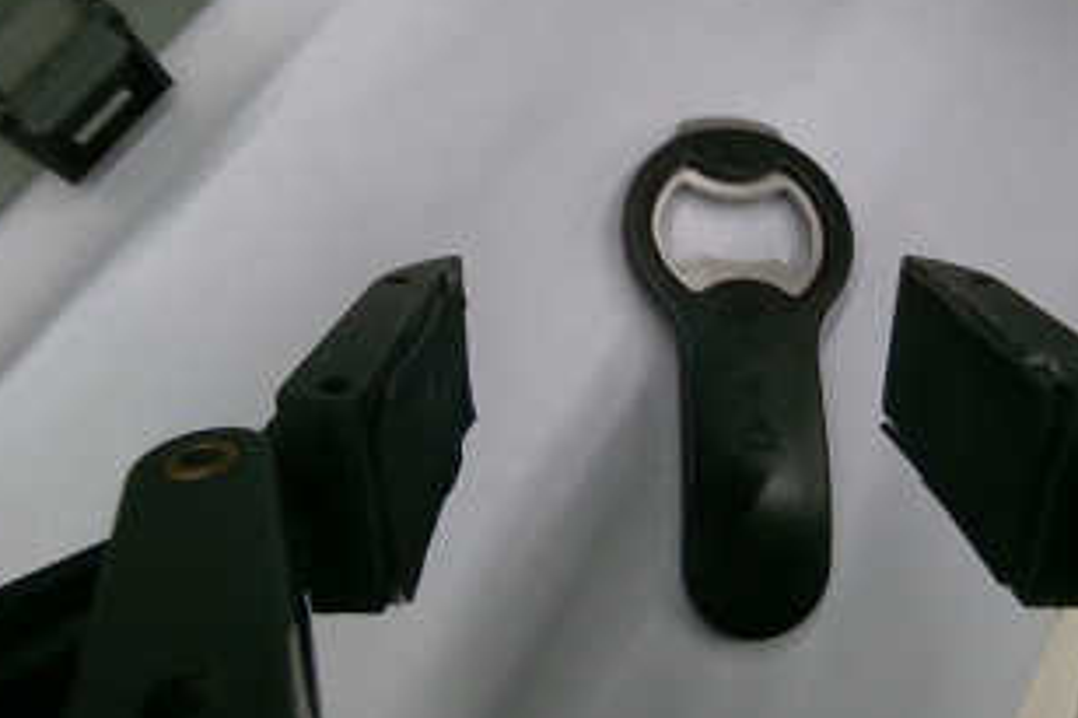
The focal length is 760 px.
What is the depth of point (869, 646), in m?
0.139
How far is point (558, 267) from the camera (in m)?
0.151
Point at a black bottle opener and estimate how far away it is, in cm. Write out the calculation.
Pixel: (750, 306)
Edges: (719, 124), (804, 614)
Size in the image = √((804 − 719)² + (614 − 124)²) = 497 px
Real size ≈ 9.7 cm
Distance from the camera = focal length × real size / size in the image = 760 × 9.7 / 497 = 14.8 cm
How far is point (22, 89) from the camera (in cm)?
11.6
